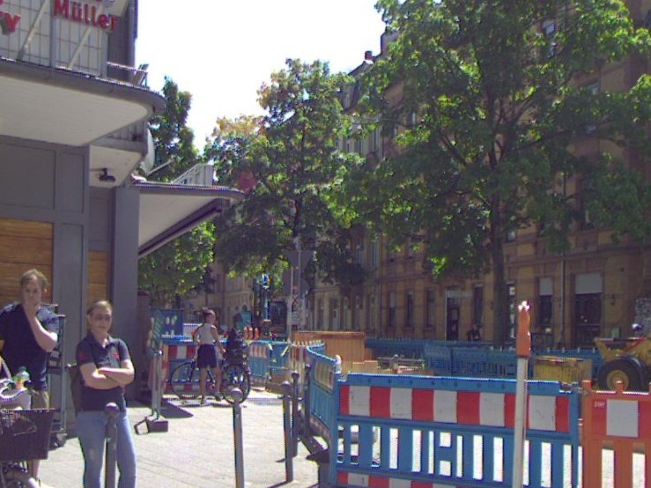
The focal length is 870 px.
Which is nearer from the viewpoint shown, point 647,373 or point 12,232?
point 12,232

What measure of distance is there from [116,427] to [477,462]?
475 cm

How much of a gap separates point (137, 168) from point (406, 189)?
21201 millimetres

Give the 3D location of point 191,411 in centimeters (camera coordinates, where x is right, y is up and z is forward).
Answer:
(-200, -240, 1264)

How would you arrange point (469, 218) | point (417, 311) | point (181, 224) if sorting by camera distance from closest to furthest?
point (181, 224) → point (469, 218) → point (417, 311)

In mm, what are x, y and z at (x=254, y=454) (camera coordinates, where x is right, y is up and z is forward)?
(-782, -2181, 9221)

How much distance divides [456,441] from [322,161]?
47863 millimetres

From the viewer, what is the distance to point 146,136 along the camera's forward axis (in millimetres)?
11243

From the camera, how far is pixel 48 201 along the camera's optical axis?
9886 millimetres

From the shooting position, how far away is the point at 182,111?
31.2ft

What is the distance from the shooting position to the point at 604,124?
30355 millimetres

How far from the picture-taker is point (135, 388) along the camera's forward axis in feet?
19.9

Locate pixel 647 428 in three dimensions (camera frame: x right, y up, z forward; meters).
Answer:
(2.36, -1.33, 6.71)

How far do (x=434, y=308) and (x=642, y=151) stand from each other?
56.6 feet

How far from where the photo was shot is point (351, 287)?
58.6 m

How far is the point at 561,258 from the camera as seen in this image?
3800 centimetres

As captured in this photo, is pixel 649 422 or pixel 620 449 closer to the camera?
pixel 649 422

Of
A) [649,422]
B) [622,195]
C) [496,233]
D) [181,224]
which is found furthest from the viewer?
[496,233]

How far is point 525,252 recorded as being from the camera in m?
40.6

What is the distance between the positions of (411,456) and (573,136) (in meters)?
25.4

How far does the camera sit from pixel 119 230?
45.7 feet

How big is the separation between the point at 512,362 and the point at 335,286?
36536 mm
